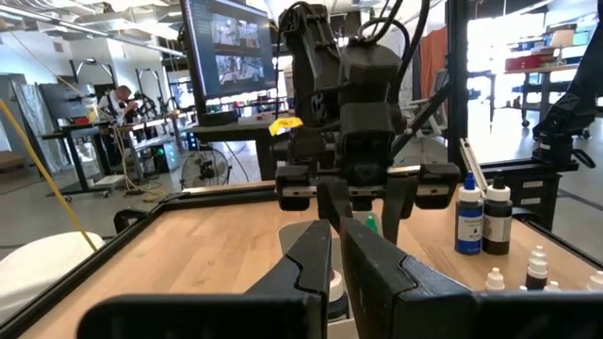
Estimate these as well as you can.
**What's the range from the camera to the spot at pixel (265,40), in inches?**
About 64.3 inches

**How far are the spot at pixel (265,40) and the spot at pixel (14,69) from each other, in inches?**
About 160.7 inches

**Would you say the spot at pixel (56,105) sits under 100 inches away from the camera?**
No

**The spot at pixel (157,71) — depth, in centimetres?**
About 461.8 centimetres

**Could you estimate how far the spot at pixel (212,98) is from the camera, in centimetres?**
About 126.1 centimetres

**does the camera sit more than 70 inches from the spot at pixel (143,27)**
Yes

